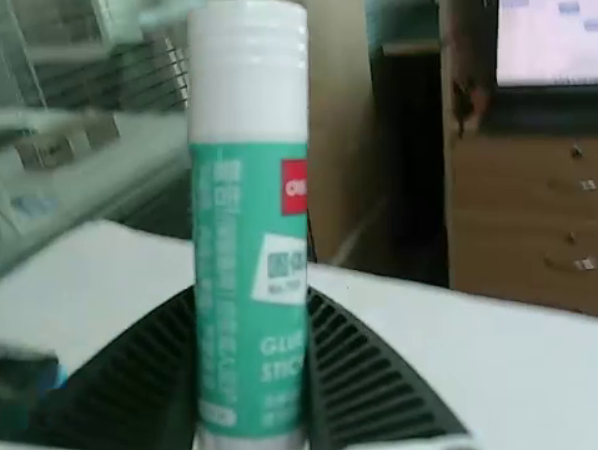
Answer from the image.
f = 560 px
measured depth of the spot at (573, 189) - 1.51 meters
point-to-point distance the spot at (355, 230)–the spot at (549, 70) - 0.84 meters
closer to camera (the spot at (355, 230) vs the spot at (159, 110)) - the spot at (159, 110)
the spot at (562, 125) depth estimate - 1.47 meters
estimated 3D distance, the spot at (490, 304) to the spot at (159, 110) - 0.82 meters
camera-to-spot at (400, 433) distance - 0.09 meters
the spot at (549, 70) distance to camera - 1.54 meters
